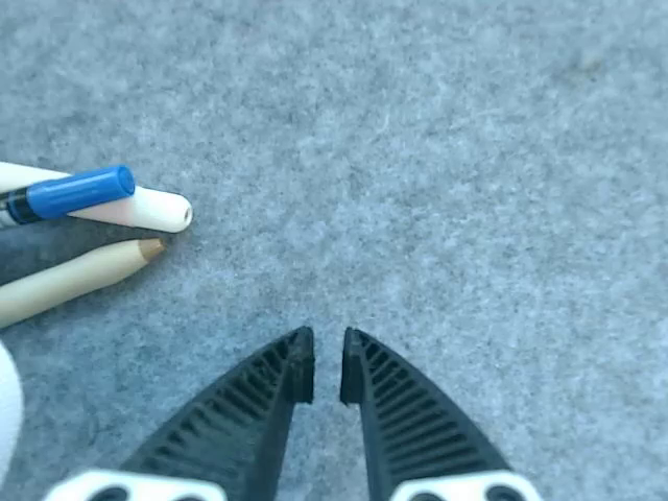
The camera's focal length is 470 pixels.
The depth of the blue-capped pen located at [79, 194] is 0.12 m.
As far as I can tell, the spot at pixel [118, 188] is 0.12 m from the camera.
The segment joining the spot at pixel [474, 90] and the spot at pixel [270, 71] has a length of 0.06 m.
The range from the camera to the cream pencil located at [73, 275] is 0.13 m.
The blue-capped pen located at [79, 194] and the white pen located at [158, 210] are 0.02 m apart.
The segment joining the cream pencil located at [73, 275] and the spot at pixel [118, 188] has a length of 0.03 m.
